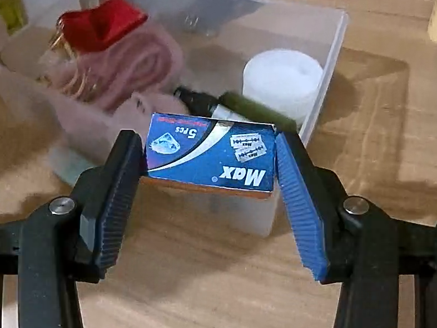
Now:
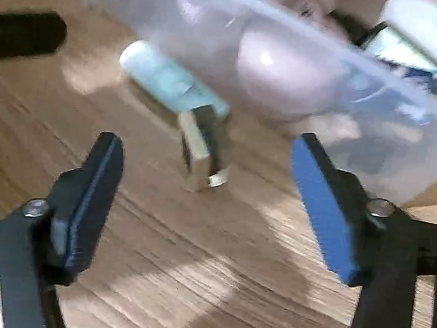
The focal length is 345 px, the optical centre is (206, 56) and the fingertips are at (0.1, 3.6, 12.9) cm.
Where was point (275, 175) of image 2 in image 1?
[174, 232]
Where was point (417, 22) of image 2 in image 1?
[273, 76]
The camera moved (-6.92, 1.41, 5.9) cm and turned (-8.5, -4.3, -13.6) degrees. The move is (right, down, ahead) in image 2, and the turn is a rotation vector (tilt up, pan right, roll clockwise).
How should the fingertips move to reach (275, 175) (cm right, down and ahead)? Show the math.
In image 1: (174, 232)
Lens distortion: too large to triangulate
Depth by eye ≈ 16.1 cm
Right of the camera ≈ 3.4 cm
Down from the camera ≈ 5.9 cm
Offset = (right, down, depth) - fingertips = (3.4, 5.9, 16.1) - (0.1, 3.6, 12.9) = (3.3, 2.3, 3.2) cm
Between the fingers? no
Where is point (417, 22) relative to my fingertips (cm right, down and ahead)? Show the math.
In image 1: (273, 76)
Lens distortion: too large to triangulate
Depth by eye ≈ 20.0 cm
Right of the camera ≈ 14.2 cm
Down from the camera ≈ -2.3 cm
Offset = (right, down, depth) - fingertips = (14.2, -2.3, 20.0) - (0.1, 3.6, 12.9) = (14.1, -5.9, 7.1) cm
Between the fingers? no
